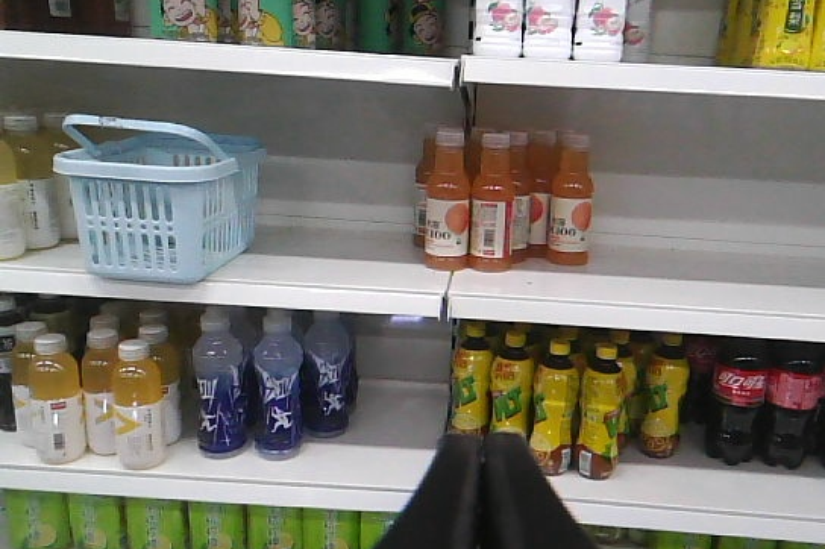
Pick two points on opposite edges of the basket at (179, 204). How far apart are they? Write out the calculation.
Real span ≈ 24.3 cm
Edges: (70, 194), (253, 211)
Span in the image = √((253 − 70)² + (211 − 194)²) = 184 px
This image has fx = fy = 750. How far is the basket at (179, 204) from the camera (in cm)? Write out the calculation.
Depth = focal length × real span / span in the image = 750 × 24.3 / 184 = 99.0 cm
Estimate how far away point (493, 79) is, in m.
0.89
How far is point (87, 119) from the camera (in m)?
0.89
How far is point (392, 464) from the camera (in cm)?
113.9
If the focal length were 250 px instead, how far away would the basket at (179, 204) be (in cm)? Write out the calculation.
Depth = focal length × real span / span in the image = 250 × 24.3 / 184 = 33.0 cm
